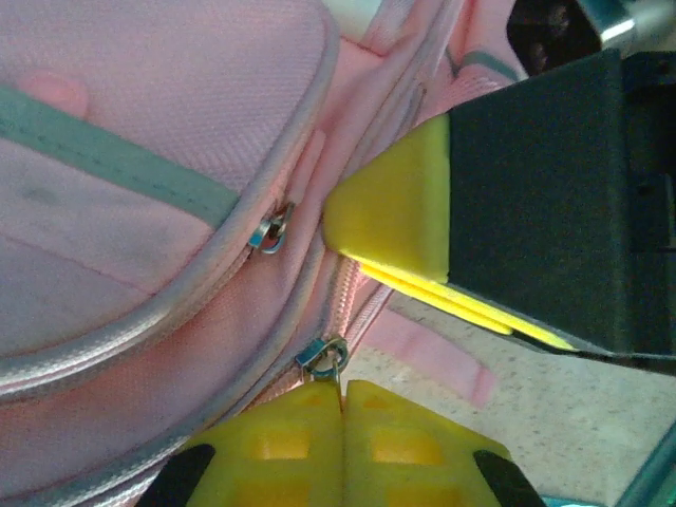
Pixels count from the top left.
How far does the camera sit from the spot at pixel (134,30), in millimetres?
About 151 millimetres.
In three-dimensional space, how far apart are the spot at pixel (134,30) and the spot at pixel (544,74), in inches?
~5.7 inches
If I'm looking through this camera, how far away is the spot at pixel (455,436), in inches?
2.6 inches from the camera.
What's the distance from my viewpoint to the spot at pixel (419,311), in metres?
About 0.263 metres from the camera.
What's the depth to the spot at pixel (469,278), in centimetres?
Estimated at 7.7 centimetres.
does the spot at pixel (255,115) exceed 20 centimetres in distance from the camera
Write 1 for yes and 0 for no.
0
